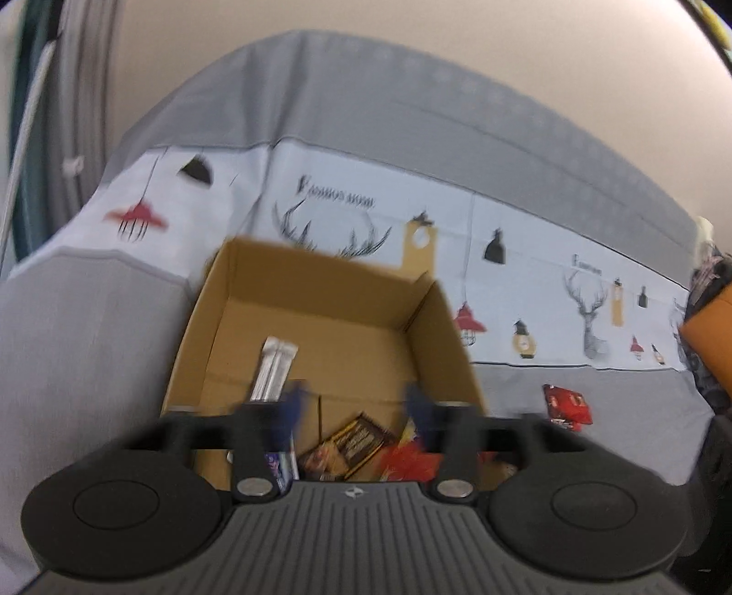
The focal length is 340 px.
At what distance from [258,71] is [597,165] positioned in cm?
77.8

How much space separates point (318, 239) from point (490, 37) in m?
0.634

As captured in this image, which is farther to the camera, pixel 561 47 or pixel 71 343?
pixel 561 47

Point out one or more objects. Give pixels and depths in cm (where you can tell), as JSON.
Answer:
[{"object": "brown packet", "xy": [351, 443], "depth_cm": 32.8}, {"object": "orange cushion", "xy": [708, 330]}, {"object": "silver stick pack", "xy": [274, 366], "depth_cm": 38.0}, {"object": "red wrapper", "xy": [406, 458]}, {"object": "open cardboard box", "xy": [315, 279], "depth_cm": 43.1}, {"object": "red snack packet", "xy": [566, 405], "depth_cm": 52.3}]

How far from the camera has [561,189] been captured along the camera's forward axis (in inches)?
24.98

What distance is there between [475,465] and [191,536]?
59 mm

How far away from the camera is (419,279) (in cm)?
44.8

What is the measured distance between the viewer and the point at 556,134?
0.597 meters

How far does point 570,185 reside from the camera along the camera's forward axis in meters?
0.637

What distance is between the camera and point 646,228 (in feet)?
2.343

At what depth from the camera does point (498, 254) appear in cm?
61.6

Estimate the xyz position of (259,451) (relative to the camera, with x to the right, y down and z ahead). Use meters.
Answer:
(-0.024, 0.034, 0.073)

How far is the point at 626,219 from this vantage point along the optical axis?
0.693 m

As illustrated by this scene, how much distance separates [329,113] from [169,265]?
366 millimetres

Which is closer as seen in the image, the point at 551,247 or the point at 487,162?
the point at 487,162

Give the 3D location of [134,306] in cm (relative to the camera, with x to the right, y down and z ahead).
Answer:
(-19.7, 0.0, 25.0)

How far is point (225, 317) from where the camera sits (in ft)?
1.351
